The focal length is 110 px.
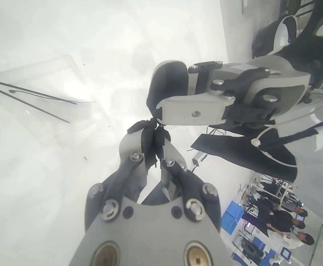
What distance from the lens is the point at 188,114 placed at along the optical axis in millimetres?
87

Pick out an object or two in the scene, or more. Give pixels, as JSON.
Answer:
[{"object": "thin black zip tie", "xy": [155, 164]}, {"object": "clear flat tray", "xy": [63, 76]}]

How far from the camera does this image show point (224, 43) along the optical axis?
1.187 feet

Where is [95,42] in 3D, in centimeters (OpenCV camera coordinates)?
(-10.1, -15.3, 19.0)

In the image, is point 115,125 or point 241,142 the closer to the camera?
point 115,125

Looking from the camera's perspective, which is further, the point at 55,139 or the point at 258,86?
the point at 55,139

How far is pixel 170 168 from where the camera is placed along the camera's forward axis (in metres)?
0.085

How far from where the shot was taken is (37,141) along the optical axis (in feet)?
0.585

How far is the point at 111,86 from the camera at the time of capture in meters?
0.218

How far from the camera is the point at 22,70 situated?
15.5 cm

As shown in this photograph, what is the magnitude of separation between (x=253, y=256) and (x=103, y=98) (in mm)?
5898

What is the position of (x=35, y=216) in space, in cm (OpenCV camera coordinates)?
(-21.1, 14.9, 19.8)

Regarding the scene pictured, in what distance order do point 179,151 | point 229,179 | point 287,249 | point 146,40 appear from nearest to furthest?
point 146,40 < point 179,151 < point 229,179 < point 287,249

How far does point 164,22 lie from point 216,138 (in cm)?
72.2

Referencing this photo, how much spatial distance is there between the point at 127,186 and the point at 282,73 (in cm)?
14.1

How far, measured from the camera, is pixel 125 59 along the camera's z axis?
22.0cm

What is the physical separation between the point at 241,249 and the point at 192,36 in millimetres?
6015

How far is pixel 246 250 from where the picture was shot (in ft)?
11.815
